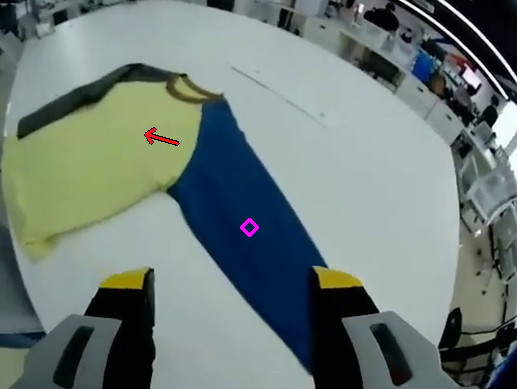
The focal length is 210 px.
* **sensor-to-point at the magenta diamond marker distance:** 0.250 m.
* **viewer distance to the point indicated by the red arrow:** 0.287 m.
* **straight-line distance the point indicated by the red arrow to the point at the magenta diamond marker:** 0.211 m.
